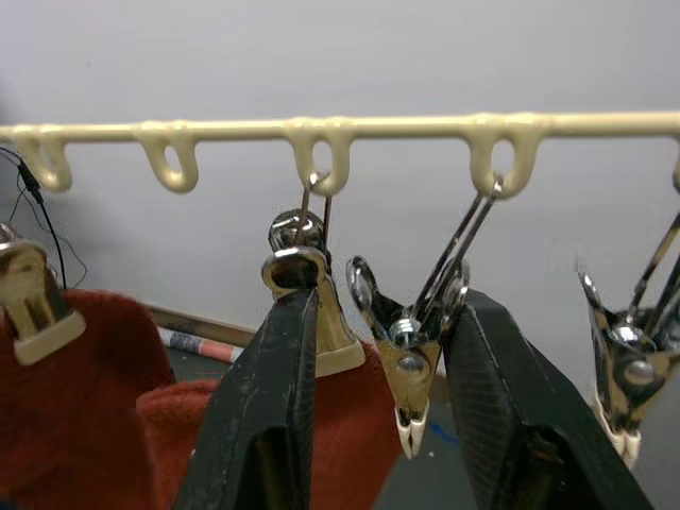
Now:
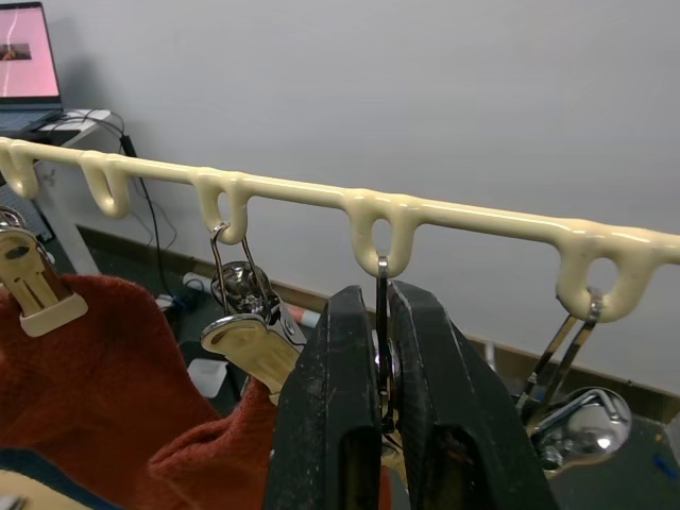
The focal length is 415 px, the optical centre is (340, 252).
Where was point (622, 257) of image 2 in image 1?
moved
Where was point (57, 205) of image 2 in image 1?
out of view
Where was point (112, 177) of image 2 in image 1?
moved
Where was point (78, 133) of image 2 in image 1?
out of view
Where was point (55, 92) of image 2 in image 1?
out of view
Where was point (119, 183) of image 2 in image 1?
moved
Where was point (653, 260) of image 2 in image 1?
moved
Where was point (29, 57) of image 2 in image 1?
out of view
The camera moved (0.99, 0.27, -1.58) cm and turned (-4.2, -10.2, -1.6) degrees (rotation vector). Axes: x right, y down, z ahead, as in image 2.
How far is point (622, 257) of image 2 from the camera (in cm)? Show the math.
Match in image 1: it moved, so can't triangulate
Estimated depth ≈ 8.8 cm
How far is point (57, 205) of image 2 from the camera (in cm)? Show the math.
Match in image 1: out of view, so can't triangulate
Estimated depth ≈ 93.9 cm
